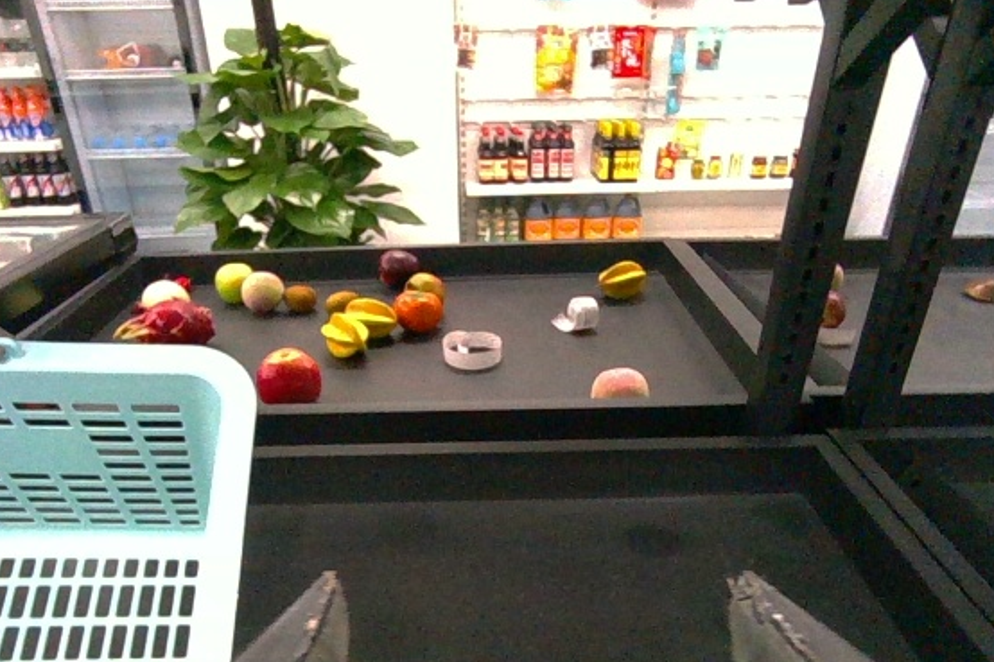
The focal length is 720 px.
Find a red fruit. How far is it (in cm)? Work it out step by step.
Pixel: (174, 322)
Opposite edges: (126, 322), (212, 322)
Apparent size = 212 - 126 = 86 px
Real size ≈ 13.7 cm
Depth = focal length * real size / apparent size = 720 * 13.7 / 86 = 114.7 cm
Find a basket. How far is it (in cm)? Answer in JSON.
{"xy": [72, 476], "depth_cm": 44.4}
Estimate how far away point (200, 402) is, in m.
0.384
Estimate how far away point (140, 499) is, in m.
0.467
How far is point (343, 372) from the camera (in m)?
1.185
